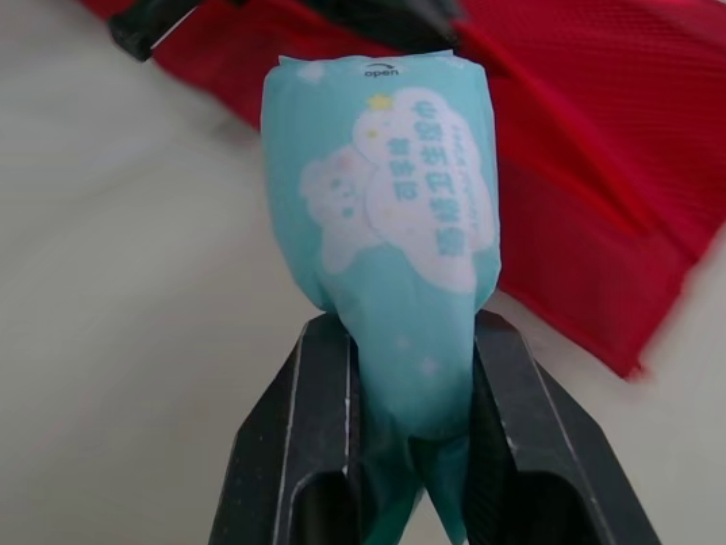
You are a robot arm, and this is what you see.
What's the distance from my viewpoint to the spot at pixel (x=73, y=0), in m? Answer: 0.224 m
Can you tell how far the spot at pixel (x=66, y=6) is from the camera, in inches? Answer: 8.8 in
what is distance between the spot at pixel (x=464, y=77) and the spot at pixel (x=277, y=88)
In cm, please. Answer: 3.2 cm
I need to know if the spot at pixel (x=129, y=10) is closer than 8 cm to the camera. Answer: no
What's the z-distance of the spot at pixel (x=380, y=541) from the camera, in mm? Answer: 75 mm
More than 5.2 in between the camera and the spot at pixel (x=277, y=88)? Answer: no
